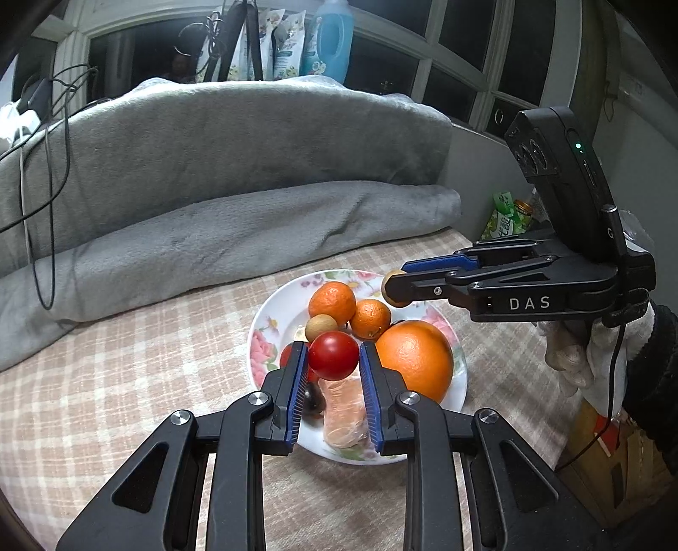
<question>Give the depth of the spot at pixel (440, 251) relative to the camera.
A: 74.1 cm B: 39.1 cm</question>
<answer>B: 39.1 cm</answer>
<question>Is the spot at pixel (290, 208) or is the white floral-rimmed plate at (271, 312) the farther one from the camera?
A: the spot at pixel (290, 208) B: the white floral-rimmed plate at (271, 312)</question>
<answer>A: the spot at pixel (290, 208)</answer>
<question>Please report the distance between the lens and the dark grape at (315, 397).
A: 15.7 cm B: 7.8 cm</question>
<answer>A: 15.7 cm</answer>
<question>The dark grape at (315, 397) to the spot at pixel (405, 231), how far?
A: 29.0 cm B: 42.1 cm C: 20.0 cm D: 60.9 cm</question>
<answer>A: 29.0 cm</answer>
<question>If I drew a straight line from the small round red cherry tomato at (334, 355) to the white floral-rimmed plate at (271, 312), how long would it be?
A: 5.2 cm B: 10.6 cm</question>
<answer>B: 10.6 cm</answer>
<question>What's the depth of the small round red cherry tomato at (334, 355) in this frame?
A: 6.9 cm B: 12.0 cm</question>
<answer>B: 12.0 cm</answer>
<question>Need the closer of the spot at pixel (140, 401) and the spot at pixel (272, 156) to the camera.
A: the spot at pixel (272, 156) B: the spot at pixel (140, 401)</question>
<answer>B: the spot at pixel (140, 401)</answer>
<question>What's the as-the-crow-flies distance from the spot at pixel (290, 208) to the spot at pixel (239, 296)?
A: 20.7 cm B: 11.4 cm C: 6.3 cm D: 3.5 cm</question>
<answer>B: 11.4 cm</answer>
